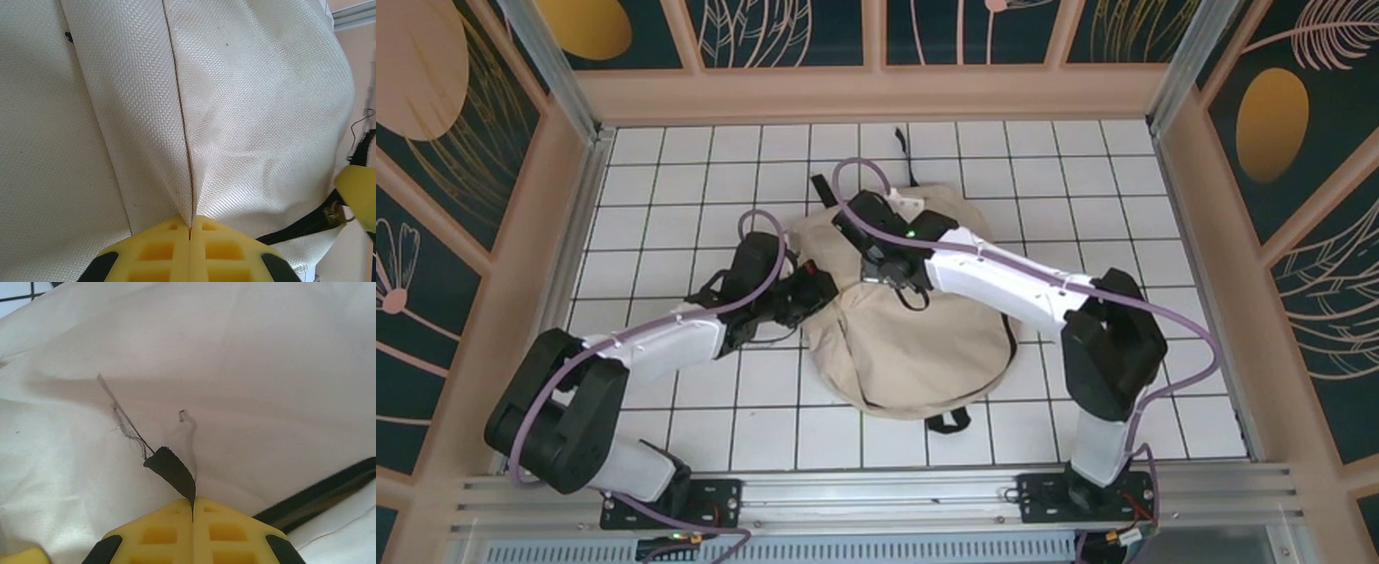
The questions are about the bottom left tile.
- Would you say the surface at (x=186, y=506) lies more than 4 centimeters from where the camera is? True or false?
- true
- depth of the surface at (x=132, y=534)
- ~6.4 centimeters
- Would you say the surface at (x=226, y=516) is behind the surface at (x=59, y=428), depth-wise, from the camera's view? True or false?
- false
